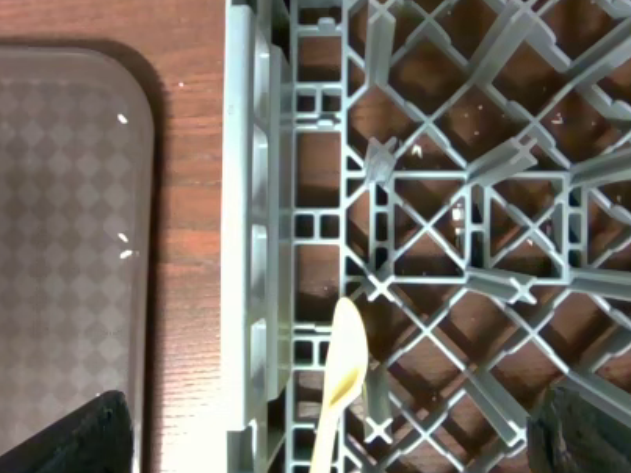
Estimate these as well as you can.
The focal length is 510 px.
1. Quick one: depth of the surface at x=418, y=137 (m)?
0.269
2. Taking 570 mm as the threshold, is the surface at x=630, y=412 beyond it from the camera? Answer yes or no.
No.
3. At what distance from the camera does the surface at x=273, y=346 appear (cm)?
23.4
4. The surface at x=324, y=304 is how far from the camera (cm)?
28.2
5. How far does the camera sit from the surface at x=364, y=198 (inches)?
10.8
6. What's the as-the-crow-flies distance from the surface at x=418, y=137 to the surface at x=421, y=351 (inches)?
4.6
